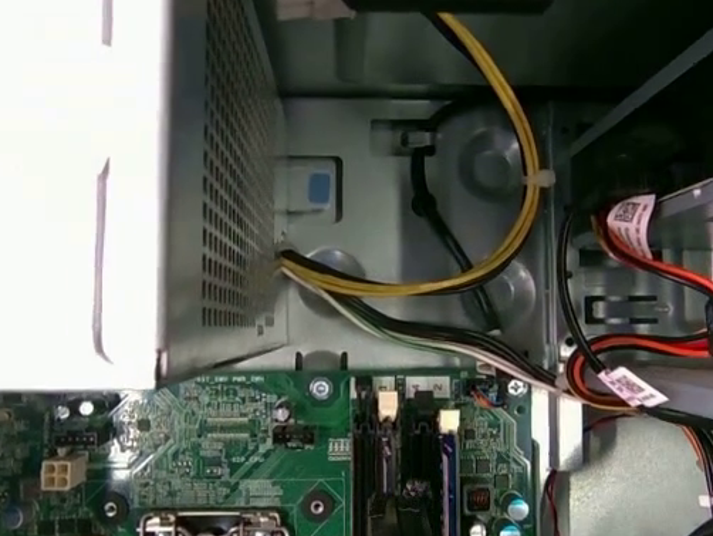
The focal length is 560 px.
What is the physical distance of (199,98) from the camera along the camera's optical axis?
0.294 feet

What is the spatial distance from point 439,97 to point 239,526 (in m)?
0.18

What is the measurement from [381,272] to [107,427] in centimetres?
11.8

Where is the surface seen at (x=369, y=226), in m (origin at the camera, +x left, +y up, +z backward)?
(-0.005, 0.016, -0.226)

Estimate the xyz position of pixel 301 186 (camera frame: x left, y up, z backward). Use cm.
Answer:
(2.2, 3.2, -22.7)

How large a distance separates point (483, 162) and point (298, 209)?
3.04 inches

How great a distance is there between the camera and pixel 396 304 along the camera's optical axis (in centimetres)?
22.0

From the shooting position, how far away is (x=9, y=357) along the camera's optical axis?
0.223 ft

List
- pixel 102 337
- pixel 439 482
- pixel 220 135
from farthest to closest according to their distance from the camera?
pixel 439 482 > pixel 220 135 > pixel 102 337

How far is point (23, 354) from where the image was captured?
2.68 inches

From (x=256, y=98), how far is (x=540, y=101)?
12.8 cm

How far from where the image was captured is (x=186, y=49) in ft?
0.27

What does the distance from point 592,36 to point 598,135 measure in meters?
0.04

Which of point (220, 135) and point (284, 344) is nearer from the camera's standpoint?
point (220, 135)

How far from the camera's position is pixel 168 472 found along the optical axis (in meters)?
0.20

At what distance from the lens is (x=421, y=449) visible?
195mm

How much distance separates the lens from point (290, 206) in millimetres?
224

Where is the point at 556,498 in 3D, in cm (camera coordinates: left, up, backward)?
(-8.0, -9.2, -21.8)

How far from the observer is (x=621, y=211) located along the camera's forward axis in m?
0.16

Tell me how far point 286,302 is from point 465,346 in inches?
2.73

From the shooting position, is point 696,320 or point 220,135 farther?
point 696,320

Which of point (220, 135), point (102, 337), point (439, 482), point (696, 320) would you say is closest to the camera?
point (102, 337)

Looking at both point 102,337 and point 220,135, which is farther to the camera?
point 220,135
